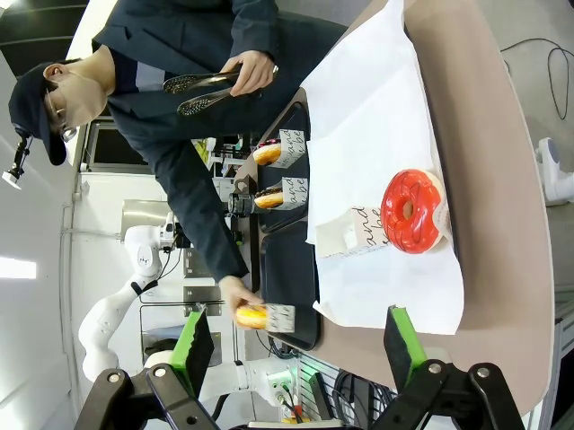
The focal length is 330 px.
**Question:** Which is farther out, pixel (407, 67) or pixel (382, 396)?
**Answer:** pixel (382, 396)

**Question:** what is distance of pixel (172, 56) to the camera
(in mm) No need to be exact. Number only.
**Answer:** 618

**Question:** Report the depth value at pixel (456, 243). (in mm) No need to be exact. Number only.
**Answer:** 316

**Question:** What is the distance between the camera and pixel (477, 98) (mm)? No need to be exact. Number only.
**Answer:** 289

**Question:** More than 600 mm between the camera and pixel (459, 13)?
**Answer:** No

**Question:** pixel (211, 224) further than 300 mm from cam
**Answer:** Yes

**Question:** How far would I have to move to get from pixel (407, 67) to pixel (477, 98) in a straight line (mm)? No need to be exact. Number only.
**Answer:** 111

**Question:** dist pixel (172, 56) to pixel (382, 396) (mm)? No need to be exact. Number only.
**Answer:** 870

